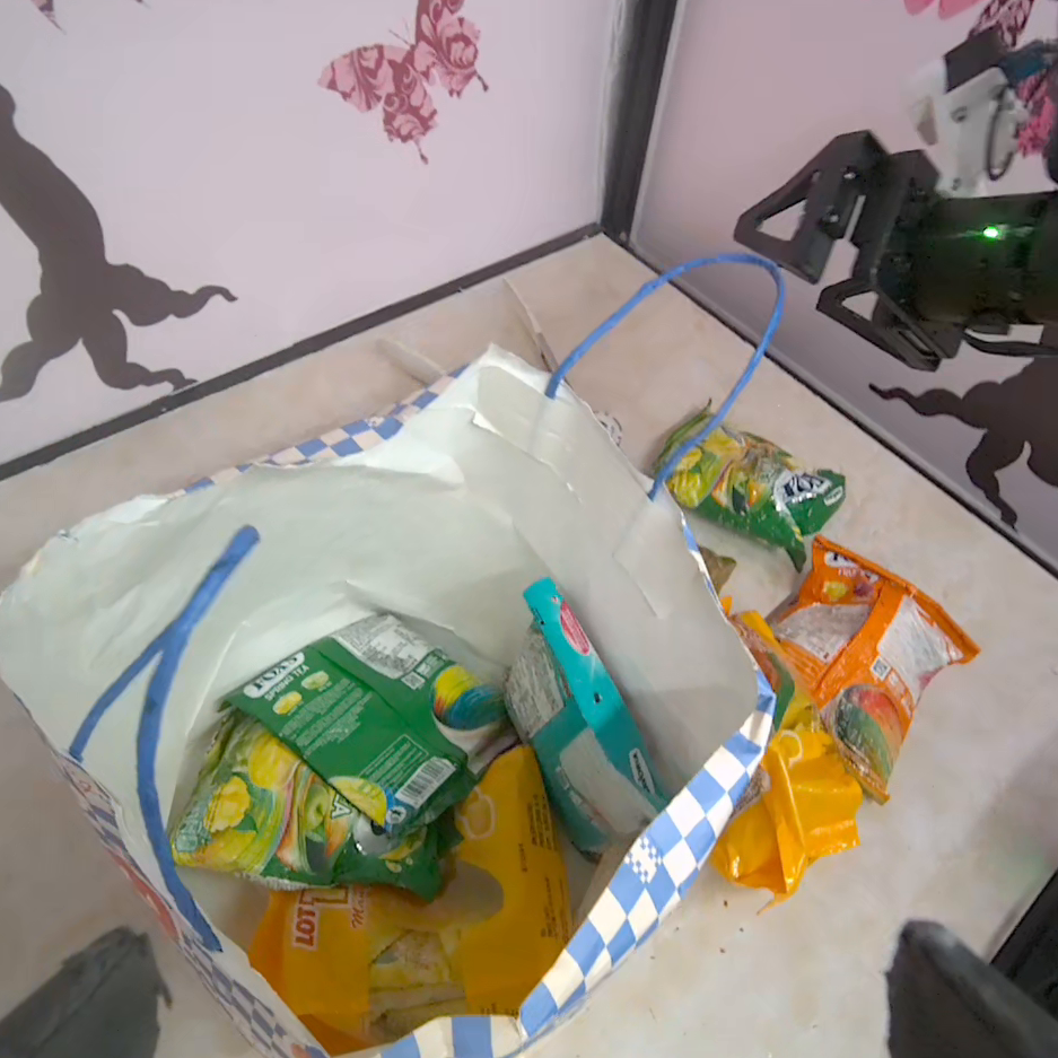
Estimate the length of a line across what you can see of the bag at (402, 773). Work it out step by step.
True size ≈ 23.6 cm
Edge pixels: (135, 888), (733, 633)
Size in the image = √((733 − 135)² + (888 − 633)²) = 650 px
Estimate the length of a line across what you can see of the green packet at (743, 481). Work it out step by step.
True size ≈ 12.6 cm
Edge pixels: (690, 452), (825, 525)
Size in the image = √((825 − 690)² + (525 − 452)²) = 153 px
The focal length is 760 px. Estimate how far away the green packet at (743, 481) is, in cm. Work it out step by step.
Depth = focal length × true size / size in the image = 760 × 12.6 / 153 = 62.6 cm
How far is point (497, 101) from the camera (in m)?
0.78
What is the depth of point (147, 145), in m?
0.60
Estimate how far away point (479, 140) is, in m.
0.80
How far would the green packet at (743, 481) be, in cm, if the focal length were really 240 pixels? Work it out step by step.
Depth = focal length × true size / size in the image = 240 × 12.6 / 153 = 19.8 cm
